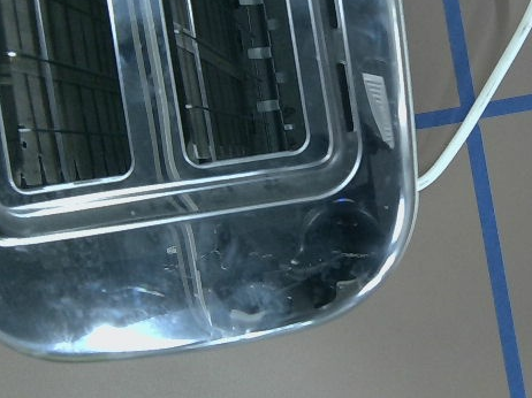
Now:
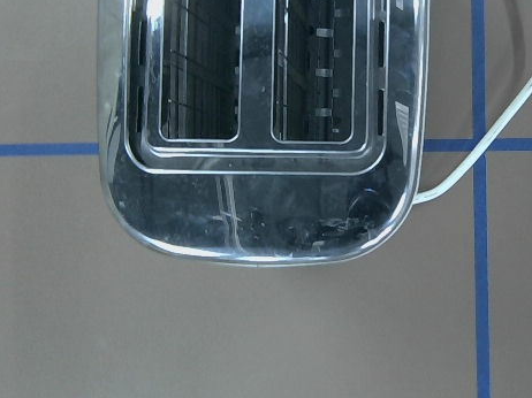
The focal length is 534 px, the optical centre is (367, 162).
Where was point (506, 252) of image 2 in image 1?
[521, 237]
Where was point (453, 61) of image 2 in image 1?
[421, 15]
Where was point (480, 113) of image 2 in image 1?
[465, 73]
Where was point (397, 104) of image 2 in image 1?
[366, 76]
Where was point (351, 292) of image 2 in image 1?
[344, 317]
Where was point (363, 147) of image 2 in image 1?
[328, 154]
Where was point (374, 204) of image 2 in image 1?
[360, 230]
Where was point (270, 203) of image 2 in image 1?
[201, 261]
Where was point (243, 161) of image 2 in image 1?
[151, 204]
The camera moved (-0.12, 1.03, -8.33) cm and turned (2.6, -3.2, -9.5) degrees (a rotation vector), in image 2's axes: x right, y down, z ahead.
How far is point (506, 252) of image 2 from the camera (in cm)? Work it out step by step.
Same point in image 1: (521, 237)
Lens distortion: small
With the camera's turn undone = (521, 237) rotated by (-2.6, 3.2, 9.5) degrees = (538, 291)
Parallax in y = 291 − 252 = 39 px
Pixels from centre = 291 − 162 = 129 px
Depth = (focal length × move down − pixels from centre × move ahead) / parallax = (534 × 1.03 − 129 × (-8.33)) / 39 = (550.02 − (-1074.57)) / 39 = 1624.59 / 39 = 41.7 cm
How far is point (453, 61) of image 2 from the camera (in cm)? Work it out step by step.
Same point in image 1: (421, 15)
Lens distortion: small
With the camera's turn undone = (421, 15) rotated by (-2.6, 3.2, 9.5) degrees = (472, 53)
Parallax in x = 472 − 453 = 19 px
Pixels from centre = 472 − 367 = 105 px
Depth = (focal length × move right − pixels from centre × move ahead) / parallax = (534 × (-0.12) − 105 × (-8.33)) / 19 = (-64.08 − (-874.65)) / 19 = 810.57 / 19 = 42.7 cm
